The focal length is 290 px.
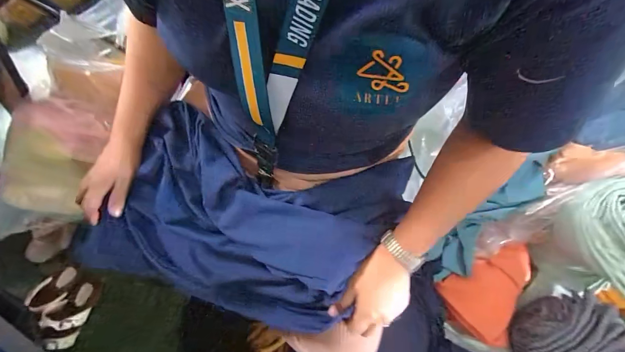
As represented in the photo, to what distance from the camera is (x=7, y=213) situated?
77.4 cm

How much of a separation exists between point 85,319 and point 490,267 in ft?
3.502

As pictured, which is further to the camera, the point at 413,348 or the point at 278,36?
the point at 413,348

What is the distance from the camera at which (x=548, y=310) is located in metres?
0.655

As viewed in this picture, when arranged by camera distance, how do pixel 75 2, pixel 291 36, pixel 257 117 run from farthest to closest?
pixel 75 2 > pixel 257 117 > pixel 291 36

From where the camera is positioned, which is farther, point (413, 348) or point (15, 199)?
point (15, 199)

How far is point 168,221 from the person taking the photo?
40.3 centimetres

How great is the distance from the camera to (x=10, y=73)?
2.707 ft

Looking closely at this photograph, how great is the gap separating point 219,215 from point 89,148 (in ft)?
2.023

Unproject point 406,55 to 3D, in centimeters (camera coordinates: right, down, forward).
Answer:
(5.8, -7.4, 17.8)

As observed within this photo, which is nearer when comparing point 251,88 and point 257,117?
point 251,88

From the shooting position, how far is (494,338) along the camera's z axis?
63.8cm

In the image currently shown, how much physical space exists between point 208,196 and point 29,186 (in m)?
0.770

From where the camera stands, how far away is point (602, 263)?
0.593m

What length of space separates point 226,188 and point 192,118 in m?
0.108

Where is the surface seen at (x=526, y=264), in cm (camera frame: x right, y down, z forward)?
(53.8, 22.1, 72.4)

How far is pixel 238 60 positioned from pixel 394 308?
1.102 ft

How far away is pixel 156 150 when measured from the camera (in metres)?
0.406

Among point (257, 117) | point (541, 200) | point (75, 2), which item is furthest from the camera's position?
point (75, 2)

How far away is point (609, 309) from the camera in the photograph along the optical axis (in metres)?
0.616

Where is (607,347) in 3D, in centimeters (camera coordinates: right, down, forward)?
(55.3, 32.1, 54.0)

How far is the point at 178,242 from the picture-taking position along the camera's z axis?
1.366ft

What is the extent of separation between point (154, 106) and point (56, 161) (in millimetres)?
698
